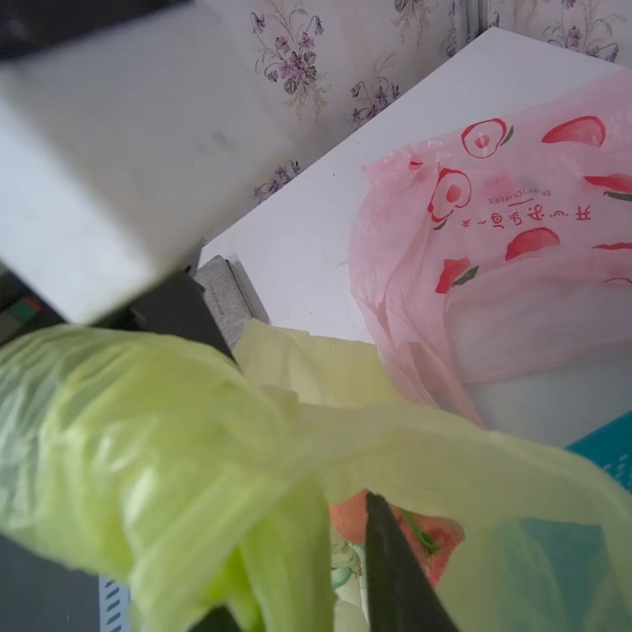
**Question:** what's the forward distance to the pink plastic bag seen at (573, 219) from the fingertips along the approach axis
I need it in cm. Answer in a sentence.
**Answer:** Looking down the gripper's axis, the fingertips are behind the pink plastic bag seen at (573, 219) by 32.2 centimeters.

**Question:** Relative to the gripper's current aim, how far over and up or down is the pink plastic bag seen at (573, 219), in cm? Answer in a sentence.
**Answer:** Aligning the claw with the pink plastic bag seen at (573, 219) in the tool frame takes 27.3 centimeters to the right and 0.3 centimeters up.

